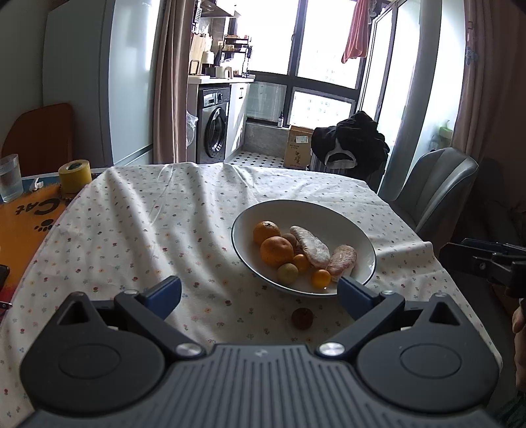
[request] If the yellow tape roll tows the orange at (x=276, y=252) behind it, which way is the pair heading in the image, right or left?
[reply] left
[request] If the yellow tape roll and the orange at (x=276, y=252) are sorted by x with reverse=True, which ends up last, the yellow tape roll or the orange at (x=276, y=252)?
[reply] the yellow tape roll
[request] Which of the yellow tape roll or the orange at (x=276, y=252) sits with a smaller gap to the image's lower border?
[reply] the orange
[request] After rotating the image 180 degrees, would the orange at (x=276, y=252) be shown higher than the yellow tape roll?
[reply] yes
